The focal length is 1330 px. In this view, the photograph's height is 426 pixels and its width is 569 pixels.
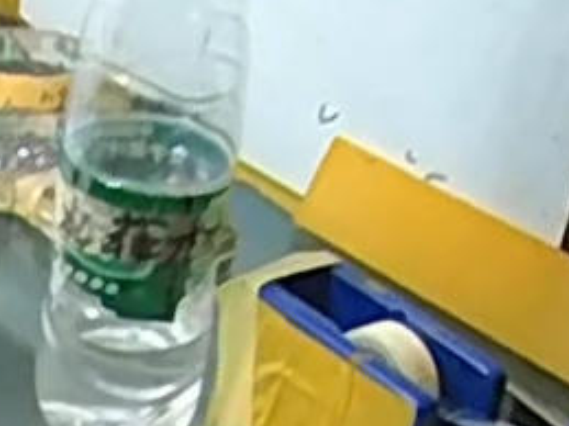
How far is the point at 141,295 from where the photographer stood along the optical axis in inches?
18.35

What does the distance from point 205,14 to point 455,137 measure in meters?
0.230

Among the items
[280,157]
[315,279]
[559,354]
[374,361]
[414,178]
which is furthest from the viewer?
[280,157]

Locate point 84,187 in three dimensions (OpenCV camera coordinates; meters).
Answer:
(-0.069, -0.009, 0.452)

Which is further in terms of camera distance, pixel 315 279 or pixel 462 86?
pixel 462 86

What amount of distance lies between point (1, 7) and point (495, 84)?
40.1 centimetres

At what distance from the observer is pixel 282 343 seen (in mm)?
458

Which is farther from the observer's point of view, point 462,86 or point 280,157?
point 280,157

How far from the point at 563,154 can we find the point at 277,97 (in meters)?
0.178

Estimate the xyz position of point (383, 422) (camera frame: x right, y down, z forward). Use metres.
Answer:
(0.031, 0.067, 0.435)

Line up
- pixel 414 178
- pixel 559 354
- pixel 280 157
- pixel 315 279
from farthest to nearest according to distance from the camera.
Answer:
pixel 280 157
pixel 414 178
pixel 559 354
pixel 315 279

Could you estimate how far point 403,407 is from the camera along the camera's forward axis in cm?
42.6

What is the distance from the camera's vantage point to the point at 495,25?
2.007ft

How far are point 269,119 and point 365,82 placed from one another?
0.074 meters

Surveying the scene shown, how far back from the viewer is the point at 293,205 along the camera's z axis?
2.371 ft

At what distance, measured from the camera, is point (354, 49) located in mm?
682

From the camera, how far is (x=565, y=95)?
603 mm

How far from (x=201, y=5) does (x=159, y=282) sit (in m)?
0.098

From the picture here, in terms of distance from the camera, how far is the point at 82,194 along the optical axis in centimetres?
45.4

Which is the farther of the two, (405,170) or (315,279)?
(405,170)

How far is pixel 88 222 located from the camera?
45.5 cm

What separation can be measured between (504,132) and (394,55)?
7.1 centimetres

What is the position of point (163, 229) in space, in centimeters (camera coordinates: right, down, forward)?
(-4.1, 0.6, 45.2)
